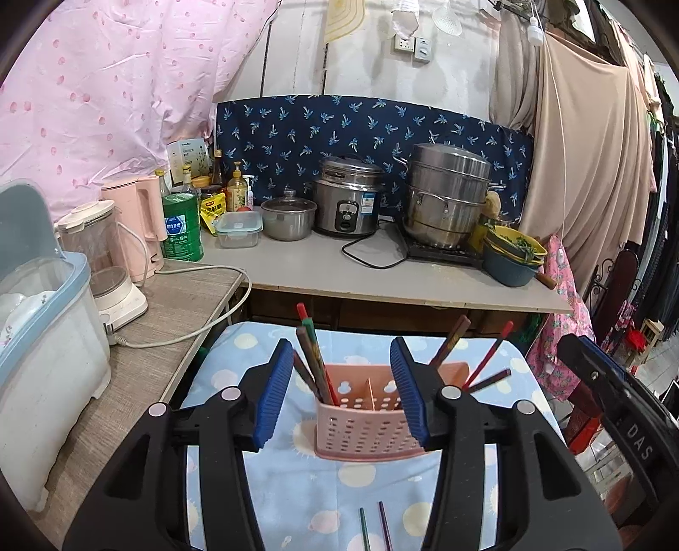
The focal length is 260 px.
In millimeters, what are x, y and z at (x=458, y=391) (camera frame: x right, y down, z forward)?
(39, 38, 73)

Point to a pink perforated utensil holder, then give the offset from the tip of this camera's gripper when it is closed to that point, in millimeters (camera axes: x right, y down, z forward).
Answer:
(369, 418), offset (30, 110, 104)

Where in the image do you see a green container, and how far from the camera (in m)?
(182,225), 0.578 m

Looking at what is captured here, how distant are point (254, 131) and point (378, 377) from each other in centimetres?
107.5

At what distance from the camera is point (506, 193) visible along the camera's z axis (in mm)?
934

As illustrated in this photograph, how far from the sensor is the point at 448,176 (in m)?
0.68

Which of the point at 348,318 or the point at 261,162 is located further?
the point at 261,162

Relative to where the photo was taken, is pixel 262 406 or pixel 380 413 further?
pixel 380 413

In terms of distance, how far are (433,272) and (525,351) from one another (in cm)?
56.5

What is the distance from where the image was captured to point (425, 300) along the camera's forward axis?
621mm

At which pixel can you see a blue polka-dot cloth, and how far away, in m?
(322,496), 0.243 m

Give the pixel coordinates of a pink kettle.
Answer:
(136,225)

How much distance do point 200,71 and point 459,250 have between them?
3.721ft

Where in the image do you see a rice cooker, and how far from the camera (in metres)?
[348,199], 0.812 metres

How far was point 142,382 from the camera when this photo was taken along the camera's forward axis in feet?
0.93

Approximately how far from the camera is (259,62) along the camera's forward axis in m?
0.86

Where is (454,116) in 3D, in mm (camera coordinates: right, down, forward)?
(480, -666, 875)

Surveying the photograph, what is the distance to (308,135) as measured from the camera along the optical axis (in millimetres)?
962

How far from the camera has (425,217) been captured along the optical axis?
2.519 ft

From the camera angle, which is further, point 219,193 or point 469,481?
point 219,193

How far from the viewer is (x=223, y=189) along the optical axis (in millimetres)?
899

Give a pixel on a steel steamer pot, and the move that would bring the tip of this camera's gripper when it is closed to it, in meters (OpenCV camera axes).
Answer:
(445, 195), offset (0.312, -0.270, 0.574)

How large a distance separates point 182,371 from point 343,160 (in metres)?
0.77
